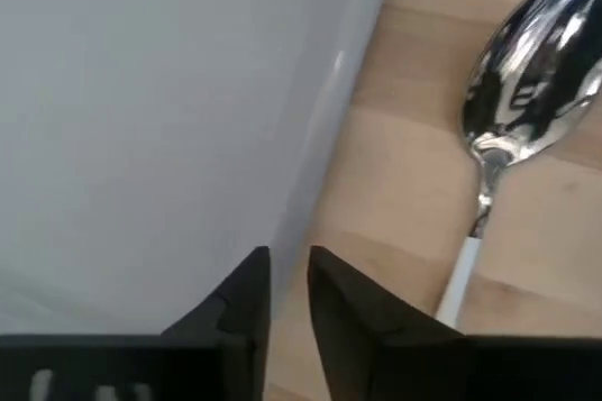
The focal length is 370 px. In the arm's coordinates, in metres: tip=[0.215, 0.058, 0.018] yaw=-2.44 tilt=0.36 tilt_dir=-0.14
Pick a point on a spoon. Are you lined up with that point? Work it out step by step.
Spoon: at (522, 66)
Where the gripper would land: (302, 246)
Offset right in the picture: about 0.069 m
Offset up in the picture: about 0.060 m
Picture right, in the arm's axes = (cos(yaw), sin(yaw)) = (cos(-2.44), sin(-2.44)) = (-0.764, -0.645)
Picture up, in the arm's axes = (-sin(yaw), cos(yaw)) = (0.645, -0.764)
Move = offset right * picture right + offset up * picture up = 0.069 * (-0.764, -0.645) + 0.060 * (0.645, -0.764) = (-0.014, -0.090) m
Target = tip + move = (0.215, 0.058) + (-0.014, -0.090) = (0.201, -0.032) m
Distance to move = sqrt((-0.014)^2 + (-0.090)^2) = 0.091 m
Lined up (within 0.02 m)? 0.091 >= 0.02, so no
